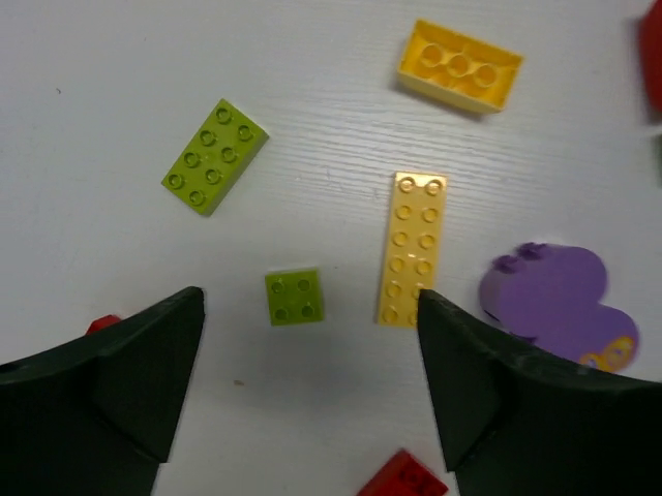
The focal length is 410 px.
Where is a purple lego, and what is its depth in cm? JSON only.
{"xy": [543, 291], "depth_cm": 22.2}
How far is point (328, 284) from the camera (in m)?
0.262
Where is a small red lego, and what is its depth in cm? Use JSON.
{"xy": [403, 475], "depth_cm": 25.1}
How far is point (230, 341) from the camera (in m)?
0.270
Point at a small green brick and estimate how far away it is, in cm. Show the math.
Pixel: (229, 138)
Endpoints: (183, 200), (246, 117)
Span in pixels = √((246 − 183)² + (200 − 117)²) = 104 px
Actual span ≈ 6.3 cm
Distance = focal length × actual span ÷ span in pixels = 410 × 6.3 ÷ 104 = 24.8 cm
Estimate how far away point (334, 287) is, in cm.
26.2
